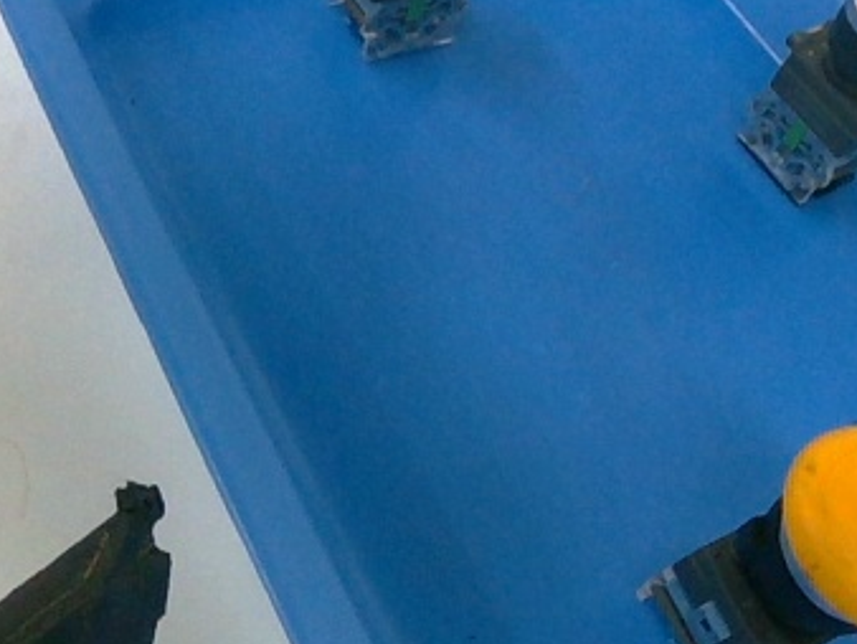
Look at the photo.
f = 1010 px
Prompt: In gripper terms, how much left/right and up/down until the tool tip points at the yellow button seen at (853, 548), in centimetres?
Response: 5.2 centimetres right, then 5.0 centimetres down

Prompt: What's the approach-axis offset to the yellow button seen at (853, 548) from the fingertips, in centimetres?
Response: 5.2 centimetres

